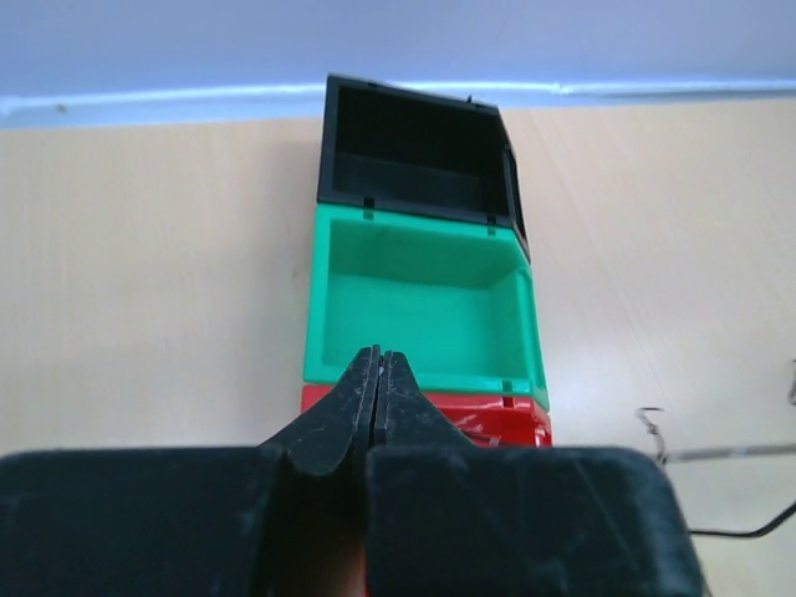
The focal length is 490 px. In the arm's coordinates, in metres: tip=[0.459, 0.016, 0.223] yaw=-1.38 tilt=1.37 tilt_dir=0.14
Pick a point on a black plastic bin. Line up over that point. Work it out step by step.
Black plastic bin: at (407, 152)
Going straight down, the gripper lands at: (324, 466)
Gap right in the image ≈ 0.053 m
Gap up in the image ≈ 0.268 m
Image right, in the arm's axes = (cos(yaw), sin(yaw)) = (cos(-1.38), sin(-1.38)) = (0.190, -0.982)
Image up, in the arm's axes = (-sin(yaw), cos(yaw)) = (0.982, 0.190)
Move = gap right × image right + gap up × image up = 0.053 × (0.190, -0.982) + 0.268 × (0.982, 0.190) = (0.273, -0.001) m
Target = tip + move = (0.459, 0.016) + (0.273, -0.001) = (0.732, 0.015) m
Length of the move = √(0.273² + (-0.001)²) = 0.273 m
Lined up before the move (within 0.02 m)? 0.273 ≥ 0.02, so no
